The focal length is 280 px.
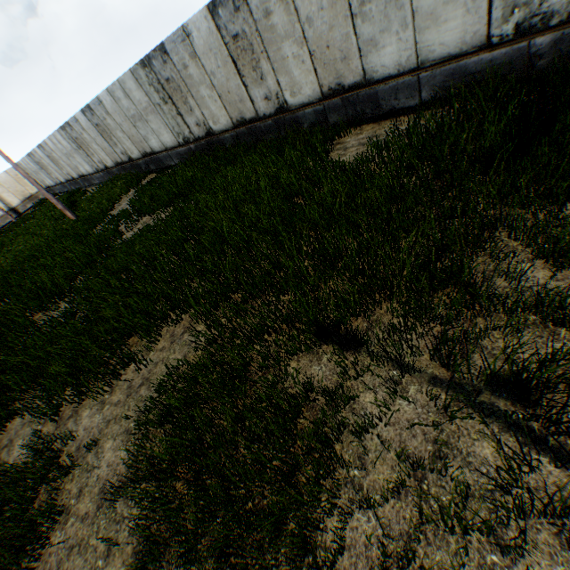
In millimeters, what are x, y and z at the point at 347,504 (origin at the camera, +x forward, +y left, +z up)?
(2396, -528, -1846)

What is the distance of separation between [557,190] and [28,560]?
7199mm

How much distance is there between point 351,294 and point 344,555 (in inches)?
92.2

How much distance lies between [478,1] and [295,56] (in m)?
3.92

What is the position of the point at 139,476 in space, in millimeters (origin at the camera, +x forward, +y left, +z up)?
(3344, 1708, -2241)

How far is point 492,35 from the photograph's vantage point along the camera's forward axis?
5.18m

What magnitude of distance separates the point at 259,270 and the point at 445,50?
577 cm

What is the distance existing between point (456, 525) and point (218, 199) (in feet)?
24.8

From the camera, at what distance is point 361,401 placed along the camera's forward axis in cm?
291

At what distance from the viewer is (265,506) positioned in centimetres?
264

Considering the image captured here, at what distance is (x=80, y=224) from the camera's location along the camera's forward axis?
41.3ft

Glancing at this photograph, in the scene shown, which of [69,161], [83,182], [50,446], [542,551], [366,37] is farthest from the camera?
[83,182]

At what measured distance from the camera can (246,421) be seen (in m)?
2.98

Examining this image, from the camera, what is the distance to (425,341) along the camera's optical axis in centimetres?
276

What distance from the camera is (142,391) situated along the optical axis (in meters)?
4.37

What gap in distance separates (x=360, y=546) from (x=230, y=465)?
134cm

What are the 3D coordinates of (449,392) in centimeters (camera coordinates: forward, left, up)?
(263, -152, -99)

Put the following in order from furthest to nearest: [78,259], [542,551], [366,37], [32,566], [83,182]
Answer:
[83,182], [78,259], [366,37], [32,566], [542,551]

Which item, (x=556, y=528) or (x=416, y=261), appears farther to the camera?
(x=416, y=261)

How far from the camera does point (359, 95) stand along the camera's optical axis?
7.08m

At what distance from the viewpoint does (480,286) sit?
2.95 metres

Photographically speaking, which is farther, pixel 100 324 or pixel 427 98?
pixel 427 98
